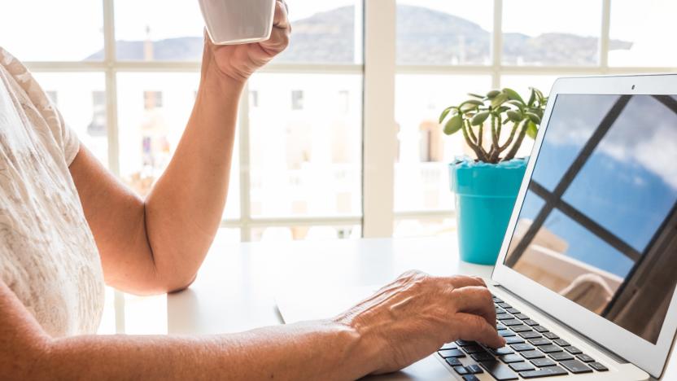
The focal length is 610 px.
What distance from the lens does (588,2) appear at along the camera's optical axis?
216 centimetres

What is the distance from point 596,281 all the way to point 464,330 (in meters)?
0.17

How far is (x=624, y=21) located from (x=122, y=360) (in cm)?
221

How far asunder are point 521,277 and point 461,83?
53.9 inches

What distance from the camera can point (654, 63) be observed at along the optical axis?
225cm

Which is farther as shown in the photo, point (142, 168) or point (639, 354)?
point (142, 168)

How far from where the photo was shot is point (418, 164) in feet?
6.94

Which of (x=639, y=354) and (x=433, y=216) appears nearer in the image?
(x=639, y=354)

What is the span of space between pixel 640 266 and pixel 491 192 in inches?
16.4

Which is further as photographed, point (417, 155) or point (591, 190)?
point (417, 155)

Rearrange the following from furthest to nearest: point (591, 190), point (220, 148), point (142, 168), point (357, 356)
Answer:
point (142, 168) → point (220, 148) → point (591, 190) → point (357, 356)

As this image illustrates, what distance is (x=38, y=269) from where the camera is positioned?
2.06 ft

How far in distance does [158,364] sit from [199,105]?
0.58m

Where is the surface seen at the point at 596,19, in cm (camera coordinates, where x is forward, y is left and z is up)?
(217, -91, 60)

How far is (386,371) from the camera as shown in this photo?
1.94 feet

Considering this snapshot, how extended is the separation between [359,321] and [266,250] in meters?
0.59

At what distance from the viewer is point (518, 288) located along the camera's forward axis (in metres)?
0.82

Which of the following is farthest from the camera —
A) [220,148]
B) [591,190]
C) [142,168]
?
[142,168]

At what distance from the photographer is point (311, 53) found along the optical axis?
6.50ft

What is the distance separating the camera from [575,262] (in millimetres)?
716

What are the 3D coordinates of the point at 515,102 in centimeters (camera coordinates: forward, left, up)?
(103, -30, 15)

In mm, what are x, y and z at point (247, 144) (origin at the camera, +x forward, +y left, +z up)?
(1945, 288, 146)

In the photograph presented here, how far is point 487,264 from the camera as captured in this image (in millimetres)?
1059
